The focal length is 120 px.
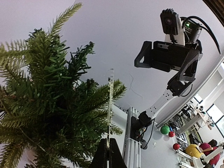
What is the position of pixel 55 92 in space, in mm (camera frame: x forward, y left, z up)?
(128, 62, -12)

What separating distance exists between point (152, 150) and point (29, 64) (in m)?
0.80

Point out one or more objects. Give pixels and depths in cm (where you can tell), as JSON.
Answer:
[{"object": "sign", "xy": [111, 105]}, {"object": "tree", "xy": [46, 105], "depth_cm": 11.3}]

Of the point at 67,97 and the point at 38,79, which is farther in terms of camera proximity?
the point at 67,97

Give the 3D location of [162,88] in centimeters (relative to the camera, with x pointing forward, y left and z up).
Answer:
(78.0, -37.7, -4.5)

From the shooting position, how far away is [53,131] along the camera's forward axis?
0.11 meters

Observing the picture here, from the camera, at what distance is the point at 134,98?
2.770 feet

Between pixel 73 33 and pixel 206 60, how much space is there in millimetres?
940

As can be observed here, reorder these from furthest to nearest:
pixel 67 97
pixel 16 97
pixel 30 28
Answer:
1. pixel 30 28
2. pixel 67 97
3. pixel 16 97

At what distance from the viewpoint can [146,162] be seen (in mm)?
530

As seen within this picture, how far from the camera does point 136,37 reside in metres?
0.68

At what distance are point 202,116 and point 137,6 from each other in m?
3.67

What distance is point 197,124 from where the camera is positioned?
3652mm

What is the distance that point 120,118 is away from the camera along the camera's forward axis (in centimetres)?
73.9

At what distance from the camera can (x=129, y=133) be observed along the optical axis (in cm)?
65.1

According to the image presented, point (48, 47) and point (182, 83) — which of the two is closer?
point (48, 47)

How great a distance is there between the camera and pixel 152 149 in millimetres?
649

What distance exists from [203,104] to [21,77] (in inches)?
213.38
